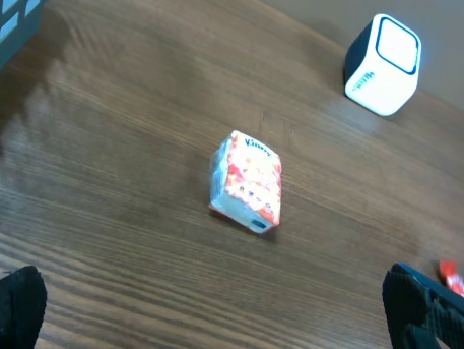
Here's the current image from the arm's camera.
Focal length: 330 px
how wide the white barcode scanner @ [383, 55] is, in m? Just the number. 0.114
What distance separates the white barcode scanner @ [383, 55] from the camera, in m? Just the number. 0.449
